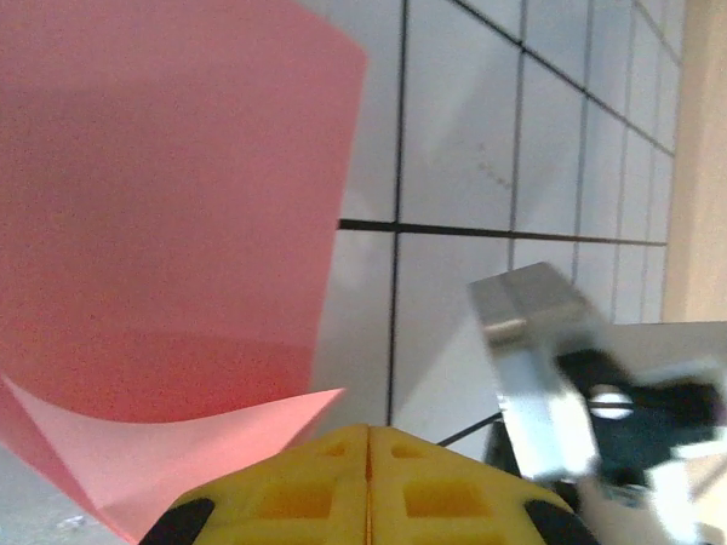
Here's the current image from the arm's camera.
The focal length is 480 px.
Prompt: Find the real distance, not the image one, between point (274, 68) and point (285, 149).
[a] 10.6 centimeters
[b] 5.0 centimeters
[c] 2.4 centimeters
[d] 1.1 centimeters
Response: [c]

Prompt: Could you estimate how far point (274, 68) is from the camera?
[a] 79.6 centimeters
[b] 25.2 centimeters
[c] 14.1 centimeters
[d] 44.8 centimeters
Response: [c]

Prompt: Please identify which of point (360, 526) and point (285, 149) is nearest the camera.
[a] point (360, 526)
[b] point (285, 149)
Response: [a]

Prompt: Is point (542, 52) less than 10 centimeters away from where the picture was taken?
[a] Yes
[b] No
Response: [b]

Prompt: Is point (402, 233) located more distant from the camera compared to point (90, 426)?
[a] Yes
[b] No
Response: [a]

